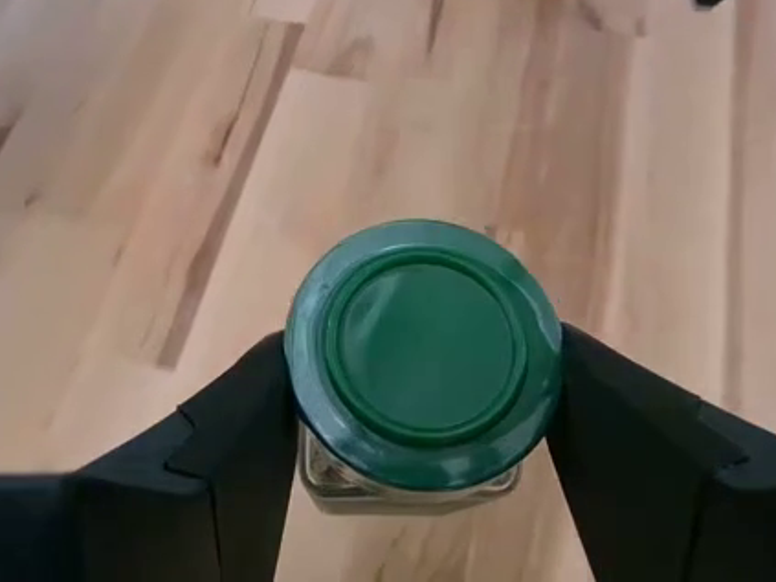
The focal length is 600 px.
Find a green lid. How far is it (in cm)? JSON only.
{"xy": [422, 325], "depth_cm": 9.2}
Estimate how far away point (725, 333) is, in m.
0.250
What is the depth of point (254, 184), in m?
0.289
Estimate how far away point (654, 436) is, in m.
0.067
